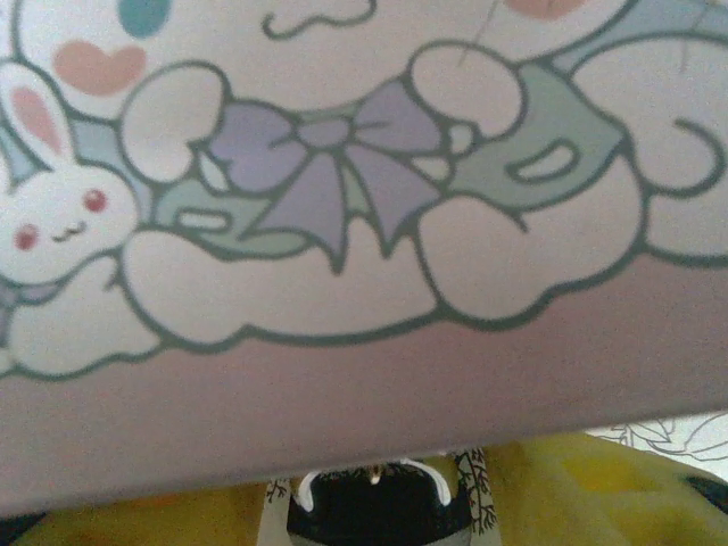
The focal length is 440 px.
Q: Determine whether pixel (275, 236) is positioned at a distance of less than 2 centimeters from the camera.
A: nope
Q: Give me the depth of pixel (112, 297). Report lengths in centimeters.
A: ~4.0 centimeters
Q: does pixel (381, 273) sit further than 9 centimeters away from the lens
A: nope
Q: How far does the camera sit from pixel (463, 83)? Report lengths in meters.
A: ~0.042 meters
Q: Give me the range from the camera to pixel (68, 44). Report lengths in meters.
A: ~0.043 meters
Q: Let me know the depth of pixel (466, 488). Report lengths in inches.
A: ~3.5 inches
